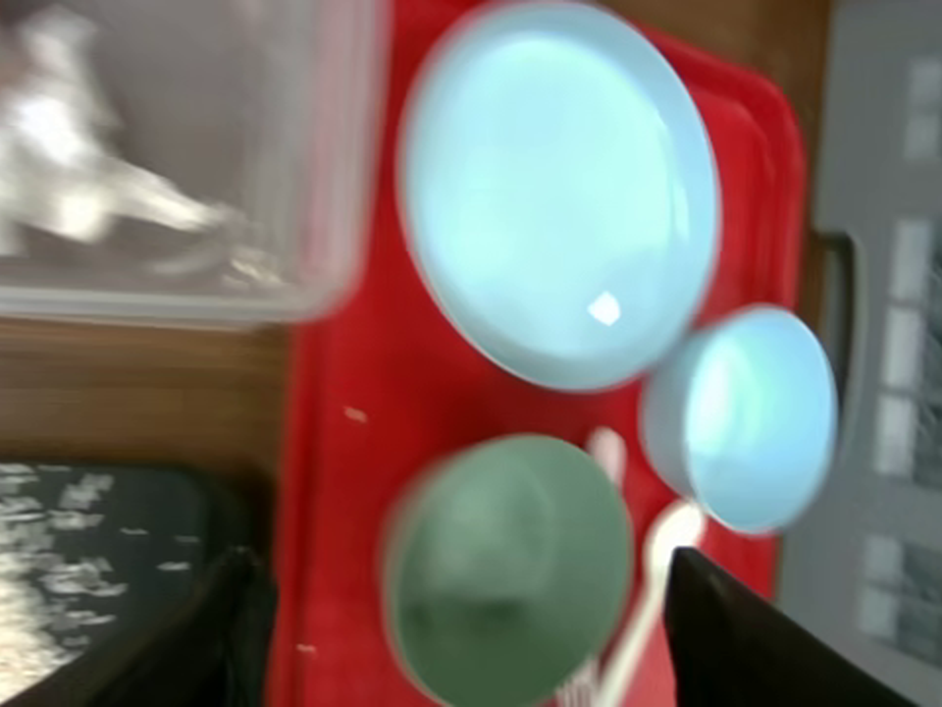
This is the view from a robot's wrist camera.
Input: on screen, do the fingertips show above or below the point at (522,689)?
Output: Above
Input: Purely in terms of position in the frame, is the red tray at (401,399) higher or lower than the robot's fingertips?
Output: Higher
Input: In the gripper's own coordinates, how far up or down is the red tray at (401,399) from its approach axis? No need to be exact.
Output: 3 inches down
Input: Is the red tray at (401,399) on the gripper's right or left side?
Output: Left
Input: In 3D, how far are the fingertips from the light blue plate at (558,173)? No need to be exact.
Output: 10 inches
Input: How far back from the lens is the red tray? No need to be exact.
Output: 11 inches
